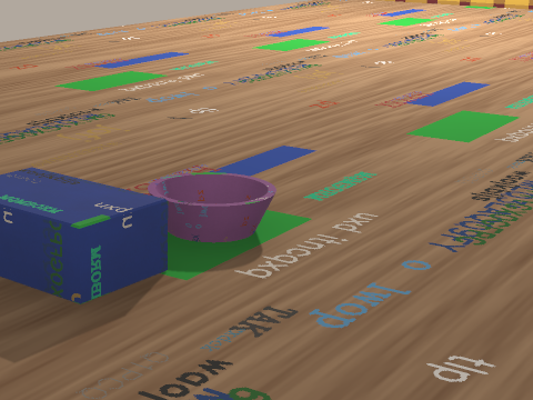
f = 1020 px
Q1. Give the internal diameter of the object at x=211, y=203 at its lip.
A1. 5.4 cm.

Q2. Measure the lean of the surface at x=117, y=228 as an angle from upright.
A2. 0 deg.

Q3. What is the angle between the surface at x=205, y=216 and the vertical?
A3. 25 deg.

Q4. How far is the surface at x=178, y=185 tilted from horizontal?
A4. 65 deg.

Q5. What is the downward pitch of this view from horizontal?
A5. 16 deg.

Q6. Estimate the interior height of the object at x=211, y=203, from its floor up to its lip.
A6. 1.6 cm.

